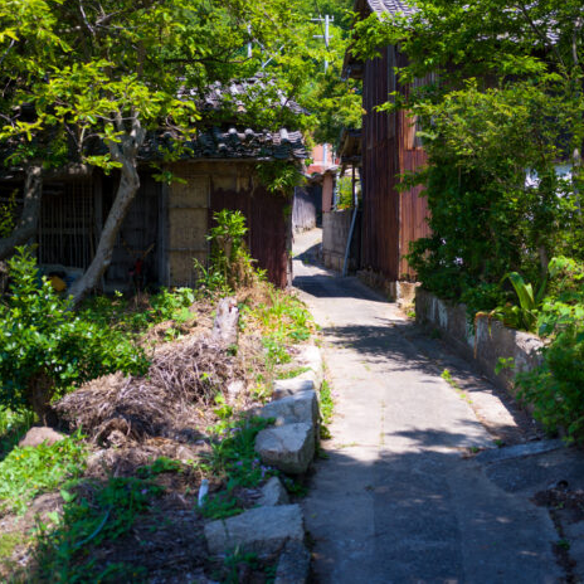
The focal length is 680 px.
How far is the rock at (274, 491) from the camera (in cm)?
434.0
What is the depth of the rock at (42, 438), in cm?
518.4
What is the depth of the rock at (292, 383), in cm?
607.4
